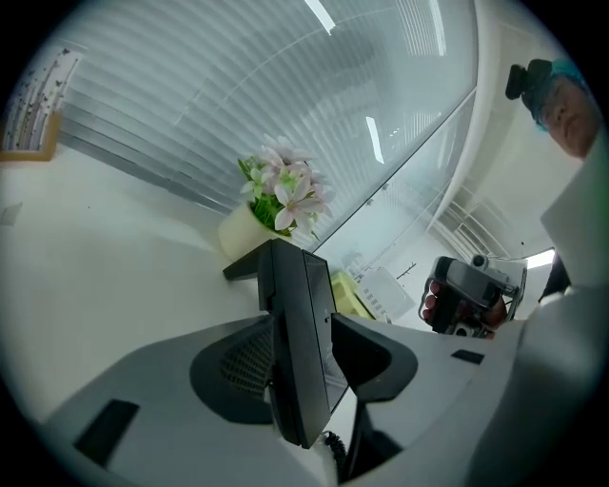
**How far back from the lens is the spot at <246, 315>? Use centimeters. Tell me briefly.**
15.7cm from the camera.

**For this photo, is the spot at <404, 271> or the spot at <202, 292> closer to the camera? Tell me briefly.**
The closer one is the spot at <202, 292>.

**what depth is the spot at <224, 161> at
Use centimeters. Tell me briefly.**
The camera is 23.5cm from the spot at <224, 161>.

**What is the depth value of the spot at <225, 274>? Use centimeters. Tell me briefly.**
Roughly 17.5cm.

**Could you check if the spot at <242, 197> is closer to the camera than 40cm?**
Yes

